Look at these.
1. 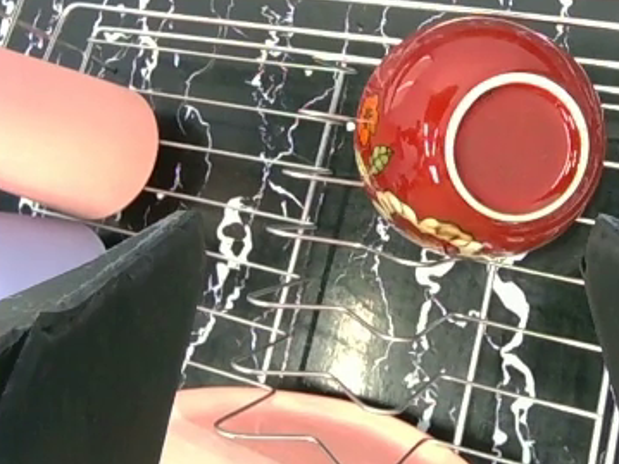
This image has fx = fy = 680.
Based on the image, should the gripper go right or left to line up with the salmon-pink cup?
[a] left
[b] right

[a]

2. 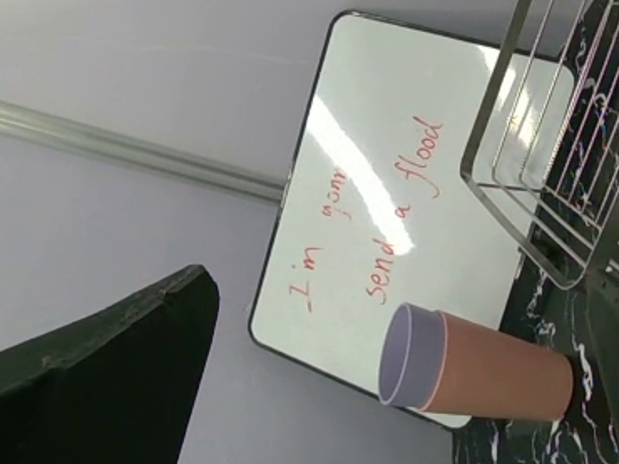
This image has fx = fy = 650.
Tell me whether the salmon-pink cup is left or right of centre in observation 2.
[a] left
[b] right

[b]

